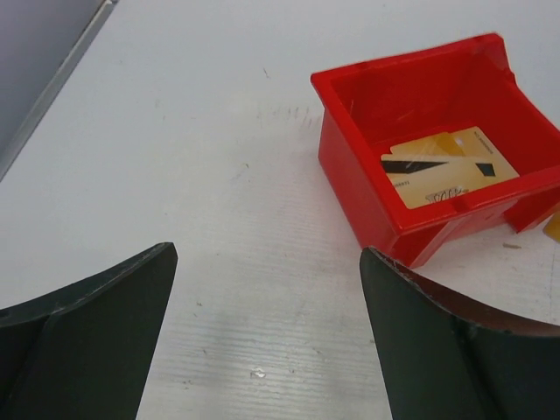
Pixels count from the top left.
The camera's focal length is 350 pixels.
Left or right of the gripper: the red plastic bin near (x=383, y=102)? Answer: Right.
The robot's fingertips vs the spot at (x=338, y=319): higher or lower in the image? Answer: Higher.
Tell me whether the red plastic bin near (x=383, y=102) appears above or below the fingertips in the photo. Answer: Above.
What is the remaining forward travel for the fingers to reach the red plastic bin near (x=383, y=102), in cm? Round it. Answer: Approx. 14 cm.
